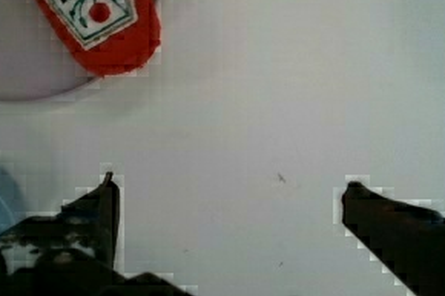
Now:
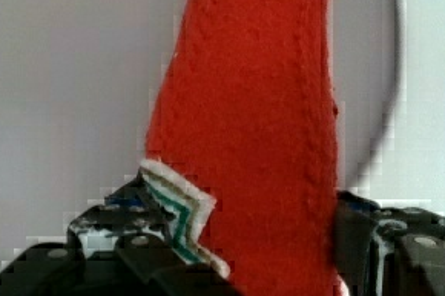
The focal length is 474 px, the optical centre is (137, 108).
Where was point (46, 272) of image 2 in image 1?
on the gripper
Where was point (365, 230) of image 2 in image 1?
on the gripper
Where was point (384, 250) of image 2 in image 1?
on the gripper
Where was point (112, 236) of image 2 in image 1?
on the gripper
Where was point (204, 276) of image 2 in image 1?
on the gripper
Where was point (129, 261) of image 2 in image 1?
on the gripper
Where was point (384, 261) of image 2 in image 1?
on the gripper
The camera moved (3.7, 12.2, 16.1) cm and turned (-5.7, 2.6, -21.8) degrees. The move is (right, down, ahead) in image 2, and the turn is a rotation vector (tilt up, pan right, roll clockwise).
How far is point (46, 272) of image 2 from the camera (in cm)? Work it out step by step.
In image 1: it moves with the camera, so can't triangulate
Depth by eye ≈ 9.7 cm
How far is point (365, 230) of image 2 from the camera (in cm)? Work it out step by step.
In image 1: it moves with the camera, so can't triangulate
Depth by eye ≈ 12.5 cm
